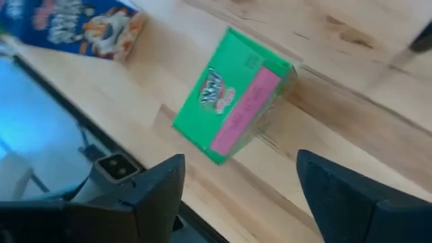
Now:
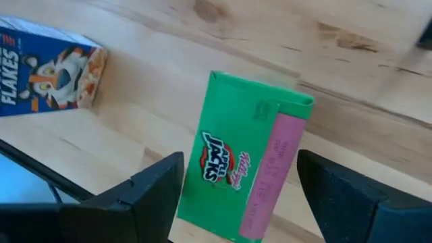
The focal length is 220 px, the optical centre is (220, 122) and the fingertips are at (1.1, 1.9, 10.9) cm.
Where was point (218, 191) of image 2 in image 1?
[205, 111]
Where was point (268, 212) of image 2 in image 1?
[235, 137]
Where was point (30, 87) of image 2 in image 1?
[83, 32]
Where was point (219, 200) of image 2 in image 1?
[204, 119]
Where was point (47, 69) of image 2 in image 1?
[98, 20]
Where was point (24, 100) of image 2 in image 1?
[77, 41]
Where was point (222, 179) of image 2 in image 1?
[211, 104]
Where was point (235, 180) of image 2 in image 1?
[220, 106]
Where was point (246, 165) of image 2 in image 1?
[231, 97]
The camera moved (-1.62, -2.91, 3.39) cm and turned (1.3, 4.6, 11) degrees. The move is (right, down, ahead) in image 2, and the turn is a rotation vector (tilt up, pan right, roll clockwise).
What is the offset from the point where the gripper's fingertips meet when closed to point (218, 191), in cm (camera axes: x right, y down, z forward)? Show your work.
Same point in image 1: (205, 111)
Lens distortion: small
Without the rotation = (205, 111) rotated by (-1.3, -4.6, -11) degrees = (186, 121)
Parallax in y = 121 - 191 = -70 px
Pixels from centre = 121 - 122 = -1 px
Depth = (focal length * move down - pixels from centre * move ahead) / parallax = (220 * (-2.91) - (-1) * 3.39) / (-70) = (-640.2 - (-3.39)) / (-70) = -636.81 / (-70) = 9.1 cm
Right of the camera = (x - centre x) * depth / focal length = (218 - 220) * 9.1 / 220 = -0.1 cm
Down from the camera = (y - centre y) * depth / focal length = (191 - 122) * 9.1 / 220 = 2.9 cm
From the fingertips = (right, down, depth) - fingertips = (-0.1, 2.9, 9.1) - (1.1, 1.9, 10.9) = (-1.2, 1.0, -1.8) cm
Would closing now pinch that exact spot? yes
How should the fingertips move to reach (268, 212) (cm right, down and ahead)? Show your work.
Same point in image 1: (235, 137)
Lens distortion: small
Without the rotation = (235, 137) rotated by (-1.3, -4.6, -11) degrees = (220, 140)
Parallax in y = 140 - 212 = -72 px
Pixels from centre = 140 - 122 = 18 px
Depth = (focal length * move down - pixels from centre * move ahead) / parallax = (220 * (-2.91) - 18 * 3.39) / (-72) = (-640.2 - 61.02) / (-72) = -701.22 / (-72) = 9.7 cm
Right of the camera = (x - centre x) * depth / focal length = (268 - 220) * 9.7 / 220 = 2.1 cm
Down from the camera = (y - centre y) * depth / focal length = (212 - 122) * 9.7 / 220 = 4.0 cm
From the fingertips = (right, down, depth) - fingertips = (2.1, 4.0, 9.7) - (1.1, 1.9, 10.9) = (1.0, 2.1, -1.2) cm
Would closing now pinch that exact spot? maybe
